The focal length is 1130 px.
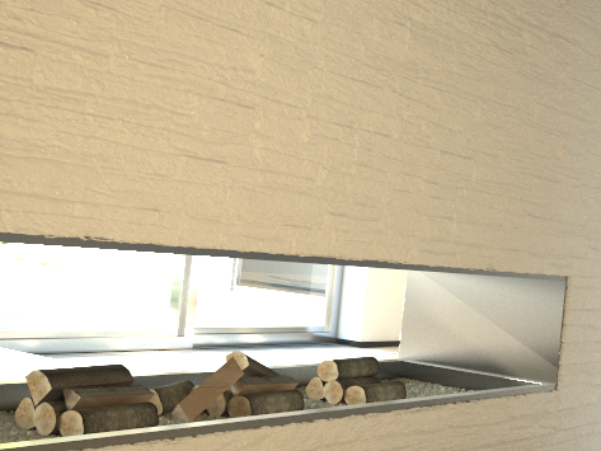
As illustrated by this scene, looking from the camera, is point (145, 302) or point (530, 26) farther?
point (145, 302)

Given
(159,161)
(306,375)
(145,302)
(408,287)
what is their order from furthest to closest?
1. (145,302)
2. (408,287)
3. (306,375)
4. (159,161)

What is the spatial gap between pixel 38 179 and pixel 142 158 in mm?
264

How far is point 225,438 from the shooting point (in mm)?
2565

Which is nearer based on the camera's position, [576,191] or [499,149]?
[499,149]

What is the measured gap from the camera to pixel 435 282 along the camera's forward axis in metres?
4.30

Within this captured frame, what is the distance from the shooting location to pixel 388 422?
3.09 meters

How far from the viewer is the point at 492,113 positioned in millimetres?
3415

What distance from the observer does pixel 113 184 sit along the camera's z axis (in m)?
2.25

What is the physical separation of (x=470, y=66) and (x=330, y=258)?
0.83 m

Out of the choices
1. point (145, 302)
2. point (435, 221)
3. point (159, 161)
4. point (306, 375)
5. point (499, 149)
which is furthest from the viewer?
point (145, 302)

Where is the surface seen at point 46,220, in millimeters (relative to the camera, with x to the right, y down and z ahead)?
(-464, -9, 2130)

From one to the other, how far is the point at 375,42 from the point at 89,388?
112 centimetres

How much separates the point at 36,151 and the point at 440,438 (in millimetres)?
1700

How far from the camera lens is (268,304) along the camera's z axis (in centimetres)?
938

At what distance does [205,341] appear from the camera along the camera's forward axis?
28.7 feet

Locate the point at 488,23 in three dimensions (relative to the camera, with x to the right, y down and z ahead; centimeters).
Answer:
(57, -61, 336)

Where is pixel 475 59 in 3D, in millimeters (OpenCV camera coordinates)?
(520, -495, 3318)

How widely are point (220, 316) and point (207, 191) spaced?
21.4ft

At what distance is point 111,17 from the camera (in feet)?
7.26

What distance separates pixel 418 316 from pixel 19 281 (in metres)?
3.70

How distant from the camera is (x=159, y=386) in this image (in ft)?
10.8
